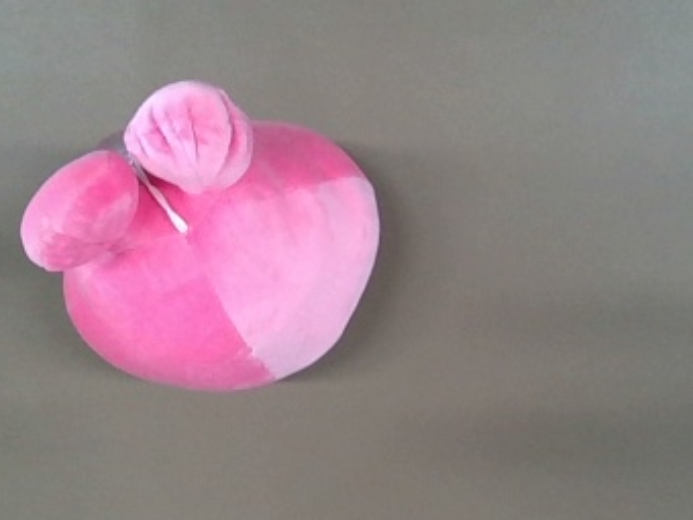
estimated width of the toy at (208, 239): 175 mm
